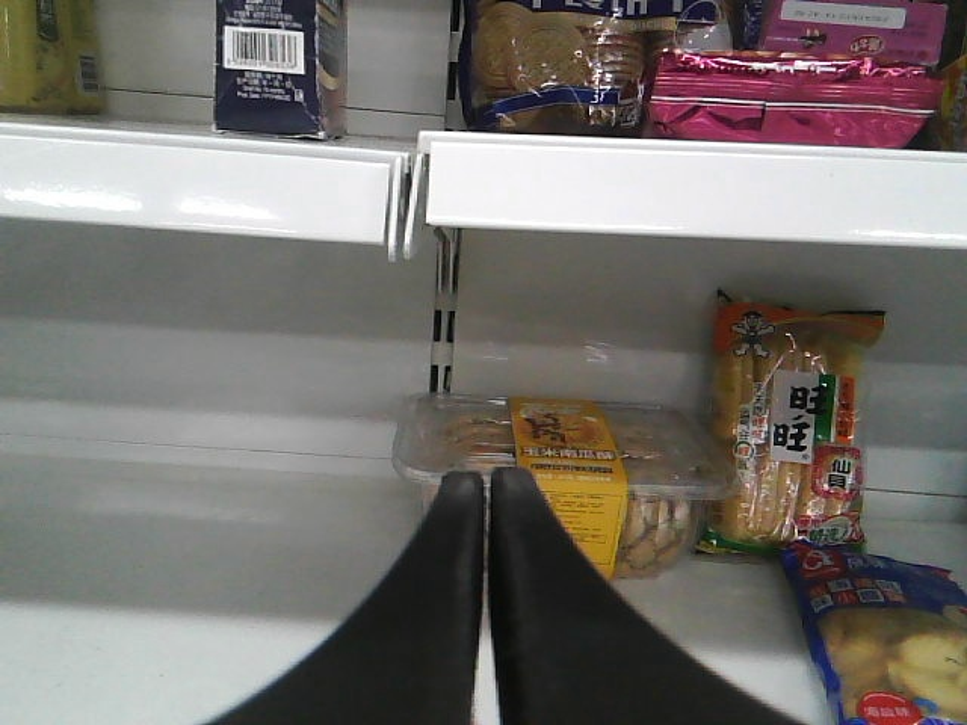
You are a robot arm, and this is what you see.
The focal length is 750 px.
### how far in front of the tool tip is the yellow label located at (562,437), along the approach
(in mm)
385

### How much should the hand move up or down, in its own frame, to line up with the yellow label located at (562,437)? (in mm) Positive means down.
194

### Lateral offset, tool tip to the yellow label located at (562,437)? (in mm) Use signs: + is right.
61

